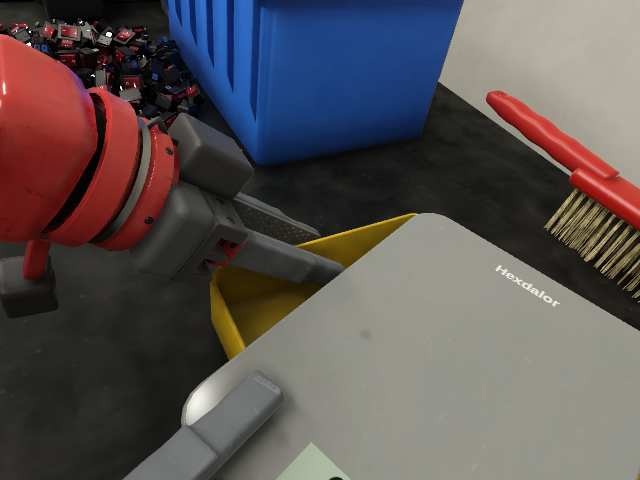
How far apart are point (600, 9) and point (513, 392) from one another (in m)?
0.945

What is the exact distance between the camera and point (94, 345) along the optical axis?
29.0 cm

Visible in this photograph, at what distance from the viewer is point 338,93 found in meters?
0.429

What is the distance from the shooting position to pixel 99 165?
0.180m

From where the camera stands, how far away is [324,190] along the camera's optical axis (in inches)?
17.13

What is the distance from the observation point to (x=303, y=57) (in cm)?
38.7

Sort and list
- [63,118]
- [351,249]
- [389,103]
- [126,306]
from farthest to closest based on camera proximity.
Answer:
[389,103]
[351,249]
[126,306]
[63,118]

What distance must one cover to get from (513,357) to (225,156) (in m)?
0.180

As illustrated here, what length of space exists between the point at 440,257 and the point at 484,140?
301 mm

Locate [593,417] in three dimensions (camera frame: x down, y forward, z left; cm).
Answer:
(8.6, 22.8, -13.2)

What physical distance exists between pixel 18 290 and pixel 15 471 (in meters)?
0.091

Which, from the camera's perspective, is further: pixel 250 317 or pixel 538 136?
pixel 538 136

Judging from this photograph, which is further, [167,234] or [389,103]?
[389,103]

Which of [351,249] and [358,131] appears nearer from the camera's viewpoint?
[351,249]

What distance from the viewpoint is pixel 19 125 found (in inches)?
6.08

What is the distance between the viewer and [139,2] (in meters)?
0.716

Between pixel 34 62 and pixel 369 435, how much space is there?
0.203m

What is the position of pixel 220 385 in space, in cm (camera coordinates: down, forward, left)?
(6.6, 21.4, 4.5)

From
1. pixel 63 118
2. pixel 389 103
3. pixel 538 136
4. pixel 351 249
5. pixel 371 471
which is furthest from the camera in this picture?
pixel 389 103

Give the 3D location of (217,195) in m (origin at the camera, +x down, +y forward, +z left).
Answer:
(-0.022, 0.234, 0.051)

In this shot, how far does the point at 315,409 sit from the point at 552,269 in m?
0.276

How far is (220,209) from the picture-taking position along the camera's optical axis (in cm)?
22.5

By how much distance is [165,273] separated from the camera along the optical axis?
0.216 meters
